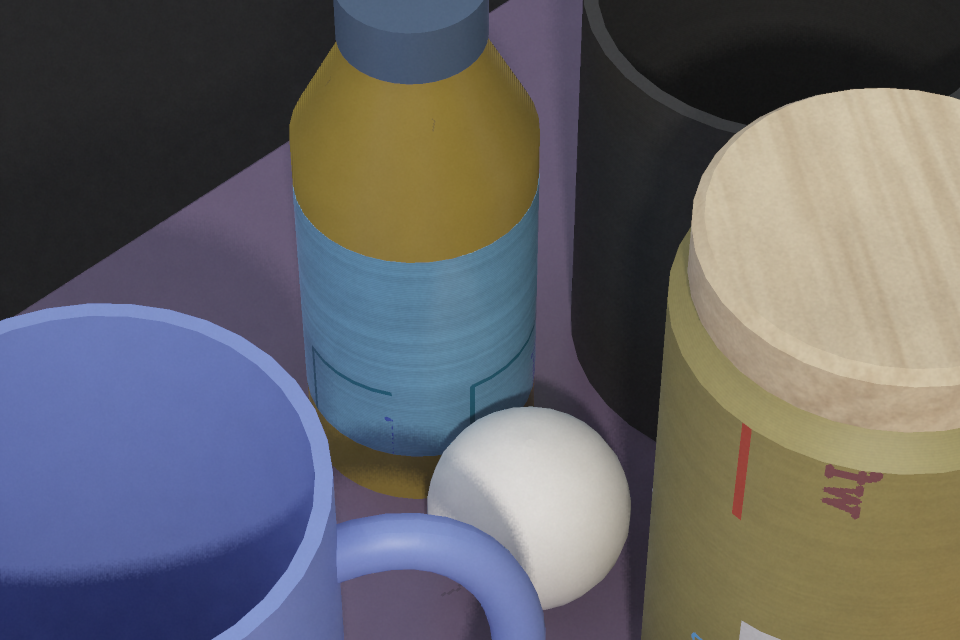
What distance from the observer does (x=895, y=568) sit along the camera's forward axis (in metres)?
0.44

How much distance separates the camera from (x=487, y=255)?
1.734 feet

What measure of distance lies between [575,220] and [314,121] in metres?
0.09

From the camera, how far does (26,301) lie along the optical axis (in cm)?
110.9

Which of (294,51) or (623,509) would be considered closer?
(623,509)

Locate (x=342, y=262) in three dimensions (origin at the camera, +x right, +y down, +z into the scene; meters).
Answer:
(-0.028, -0.012, 0.530)

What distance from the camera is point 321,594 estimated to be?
17.20 inches

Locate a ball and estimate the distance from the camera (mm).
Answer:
[539,496], 530 mm

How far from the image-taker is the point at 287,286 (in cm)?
62.3

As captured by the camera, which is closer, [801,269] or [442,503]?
[801,269]

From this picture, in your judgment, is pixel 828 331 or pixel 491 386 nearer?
pixel 828 331

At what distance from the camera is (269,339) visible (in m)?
0.61

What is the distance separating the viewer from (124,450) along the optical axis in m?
0.49

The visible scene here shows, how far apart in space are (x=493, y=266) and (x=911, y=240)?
0.13 metres

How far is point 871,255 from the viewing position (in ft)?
1.39

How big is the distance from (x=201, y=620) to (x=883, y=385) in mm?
176

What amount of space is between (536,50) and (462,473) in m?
0.17

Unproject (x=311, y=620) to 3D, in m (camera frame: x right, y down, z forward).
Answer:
(-0.028, 0.050, 0.435)
